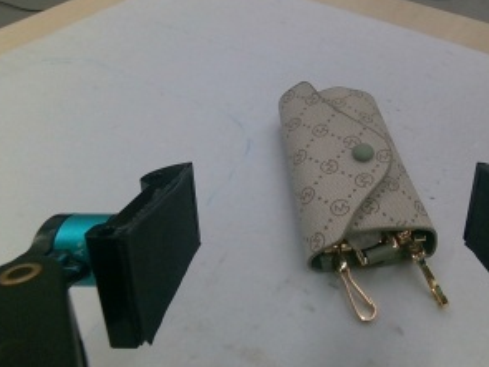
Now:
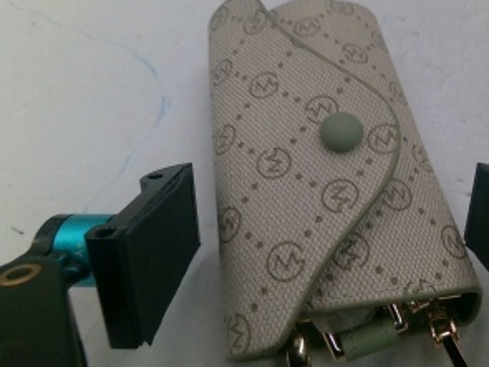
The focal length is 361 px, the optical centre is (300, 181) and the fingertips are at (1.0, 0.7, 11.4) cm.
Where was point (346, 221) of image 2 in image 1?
[367, 191]
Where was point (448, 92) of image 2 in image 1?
[418, 143]
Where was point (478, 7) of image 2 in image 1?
[435, 95]
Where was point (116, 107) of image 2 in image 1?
[221, 143]
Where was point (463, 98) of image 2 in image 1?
[427, 147]
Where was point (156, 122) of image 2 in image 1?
[245, 152]
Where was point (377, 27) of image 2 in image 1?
[375, 104]
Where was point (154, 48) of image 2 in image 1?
[239, 111]
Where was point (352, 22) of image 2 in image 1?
[362, 101]
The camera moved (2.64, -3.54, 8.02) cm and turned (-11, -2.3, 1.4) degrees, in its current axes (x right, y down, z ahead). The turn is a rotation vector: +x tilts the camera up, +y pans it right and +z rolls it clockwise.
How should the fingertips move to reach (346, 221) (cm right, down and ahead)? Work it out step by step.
In image 1: (367, 191)
Lens distortion: small
Without the rotation = (367, 191) rotated by (11, 2.3, -1.4) degrees = (383, 119)
Disparity in y = 119 - 221 = -102 px
Pixels from centre = 119 - 181 = -62 px
Depth = (focal length * move down - pixels from centre * move ahead) / disparity = (361 * (-3.54) - (-62) * 8.02) / (-102) = (-1277.94 - (-497.24)) / (-102) = -780.7 / (-102) = 7.7 cm
Right of the camera = (x - centre x) * depth / focal length = (346 - 300) * 7.7 / 361 = 1.0 cm
Down from the camera = (y - centre y) * depth / focal length = (221 - 181) * 7.7 / 361 = 0.9 cm
From the fingertips = (right, down, depth) - fingertips = (1.0, 0.9, 7.7) - (1.0, 0.7, 11.4) = (0.0, 0.2, -3.7) cm
Between the fingers? maybe
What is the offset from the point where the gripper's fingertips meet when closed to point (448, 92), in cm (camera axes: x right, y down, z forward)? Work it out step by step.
In image 1: (418, 143)
Lens distortion: small
Without the rotation = (418, 143) rotated by (11, 2.3, -1.4) degrees = (438, 66)
Disparity in y = 66 - 92 = -26 px
Pixels from centre = 66 - 181 = -115 px
Depth = (focal length * move down - pixels from centre * move ahead) / disparity = (361 * (-3.54) - (-115) * 8.02) / (-26) = (-1277.94 - (-922.3)) / (-26) = -355.64 / (-26) = 13.7 cm
Right of the camera = (x - centre x) * depth / focal length = (448 - 300) * 13.7 / 361 = 5.6 cm
Down from the camera = (y - centre y) * depth / focal length = (92 - 181) * 13.7 / 361 = -3.4 cm
From the fingertips = (right, down, depth) - fingertips = (5.6, -3.4, 13.7) - (1.0, 0.7, 11.4) = (4.6, -4.1, 2.3) cm
Between the fingers? no
